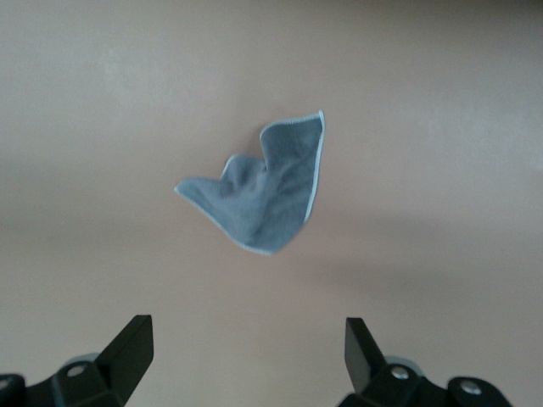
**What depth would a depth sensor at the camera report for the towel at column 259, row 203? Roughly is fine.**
0.47 m

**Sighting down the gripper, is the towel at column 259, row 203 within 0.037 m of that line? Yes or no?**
yes

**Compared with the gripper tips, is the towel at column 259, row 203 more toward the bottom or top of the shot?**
top

